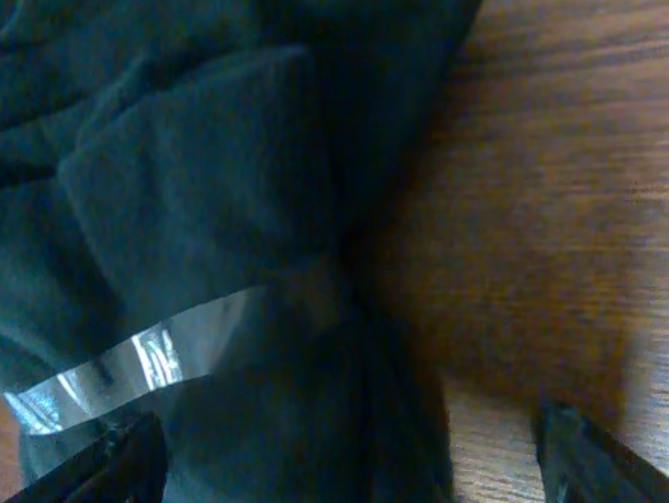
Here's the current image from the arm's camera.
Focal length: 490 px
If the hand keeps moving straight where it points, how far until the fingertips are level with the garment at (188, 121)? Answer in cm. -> Something like 2.3cm.
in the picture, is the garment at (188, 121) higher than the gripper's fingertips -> Yes.
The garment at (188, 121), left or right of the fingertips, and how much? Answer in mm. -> My estimate is 27mm to the left.
